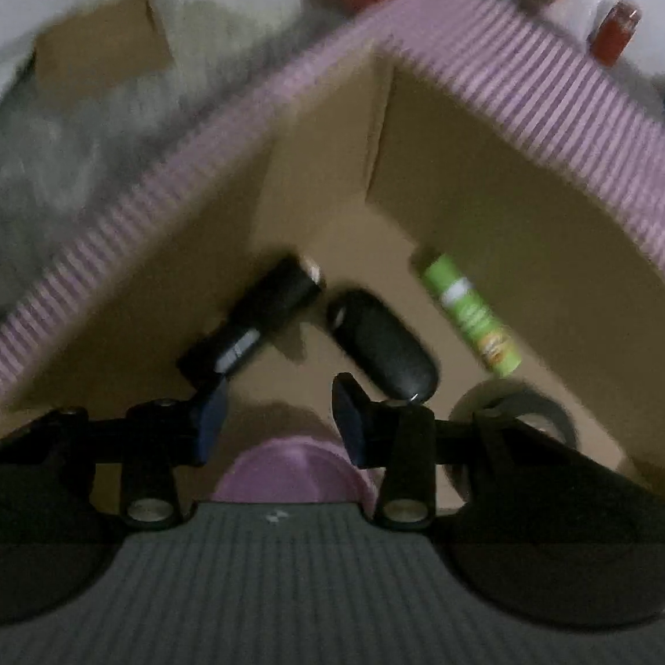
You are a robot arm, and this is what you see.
**Question:** Knock the black cylinder at column 266, row 310 into the green tube: which way does the green tube go on camera, right or left?
**Answer:** right

**Question:** Suppose you trimmed away the left half of the picture. Would most of the green tube remain?
**Answer:** yes

